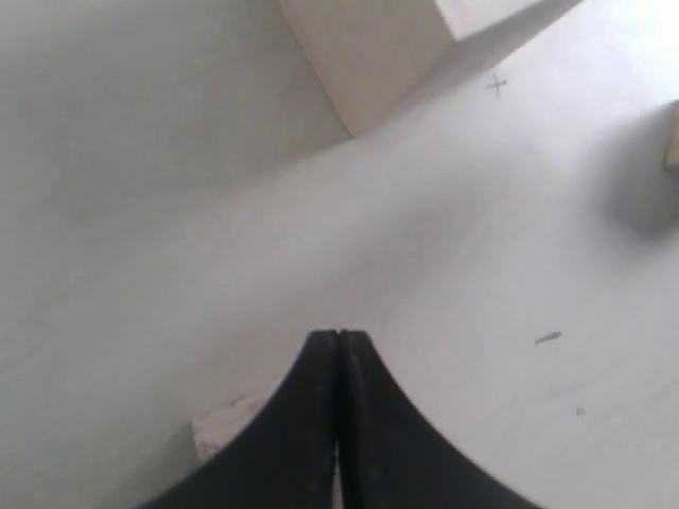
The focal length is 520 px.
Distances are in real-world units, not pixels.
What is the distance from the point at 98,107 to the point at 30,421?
9.9 centimetres

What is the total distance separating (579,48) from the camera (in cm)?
23.7

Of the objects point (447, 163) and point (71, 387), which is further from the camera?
point (447, 163)

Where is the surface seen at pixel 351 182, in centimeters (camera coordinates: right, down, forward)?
(0.5, -1.8, 19.7)

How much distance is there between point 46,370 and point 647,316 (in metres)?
0.234

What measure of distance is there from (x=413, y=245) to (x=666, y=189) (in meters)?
0.131

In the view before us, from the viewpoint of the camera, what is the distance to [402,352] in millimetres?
194

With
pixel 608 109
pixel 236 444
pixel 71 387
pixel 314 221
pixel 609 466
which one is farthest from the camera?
pixel 608 109

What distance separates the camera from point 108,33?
177 millimetres

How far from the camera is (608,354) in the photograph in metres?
0.221

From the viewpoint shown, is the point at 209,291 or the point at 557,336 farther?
the point at 557,336

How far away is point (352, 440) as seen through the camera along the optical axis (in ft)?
0.263

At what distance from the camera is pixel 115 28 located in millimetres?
177

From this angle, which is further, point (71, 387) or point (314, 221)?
point (314, 221)

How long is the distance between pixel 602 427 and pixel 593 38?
0.170 metres

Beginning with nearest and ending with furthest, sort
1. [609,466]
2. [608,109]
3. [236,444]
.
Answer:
1. [236,444]
2. [609,466]
3. [608,109]

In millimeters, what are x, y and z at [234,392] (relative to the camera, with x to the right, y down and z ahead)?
(-34, 54, 175)

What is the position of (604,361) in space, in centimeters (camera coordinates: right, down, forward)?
(11.1, 5.4, 22.0)

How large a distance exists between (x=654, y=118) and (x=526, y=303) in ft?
0.371

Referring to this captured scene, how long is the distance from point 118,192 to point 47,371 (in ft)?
0.193

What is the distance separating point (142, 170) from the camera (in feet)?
0.574

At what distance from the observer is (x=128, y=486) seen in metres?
0.162

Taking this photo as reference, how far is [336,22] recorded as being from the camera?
0.546 ft
